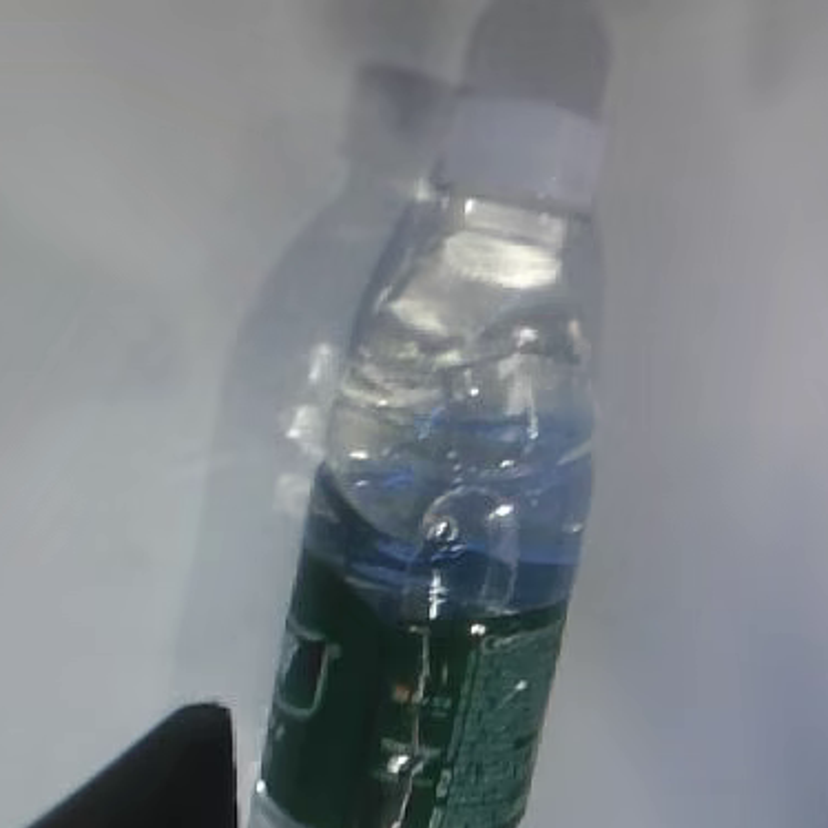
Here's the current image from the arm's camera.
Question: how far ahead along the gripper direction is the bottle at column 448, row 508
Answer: Moving straight along its axis, the tool tip reaches the level of the bottle at column 448, row 508 after 9.6 centimetres.

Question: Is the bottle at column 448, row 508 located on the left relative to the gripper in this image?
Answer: Yes

